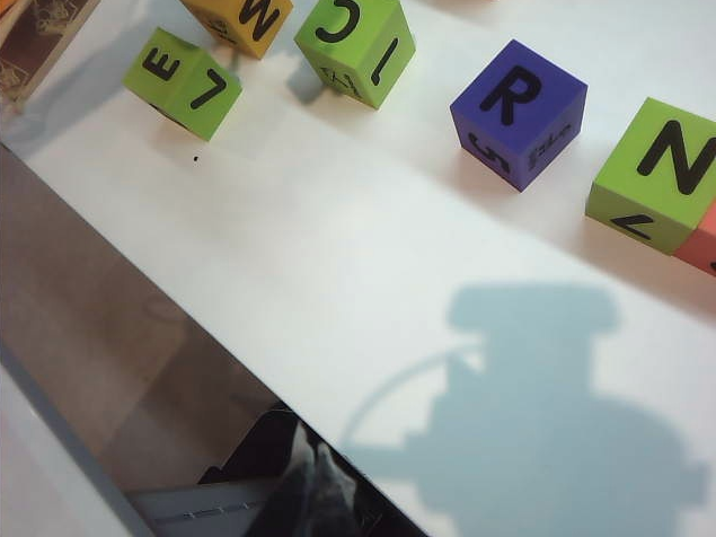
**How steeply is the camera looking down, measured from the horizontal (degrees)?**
67

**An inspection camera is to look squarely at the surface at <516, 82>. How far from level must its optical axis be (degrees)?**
90

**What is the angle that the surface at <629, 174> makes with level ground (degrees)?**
0

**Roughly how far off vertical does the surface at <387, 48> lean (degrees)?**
1

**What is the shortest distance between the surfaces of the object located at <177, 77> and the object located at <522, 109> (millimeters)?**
180

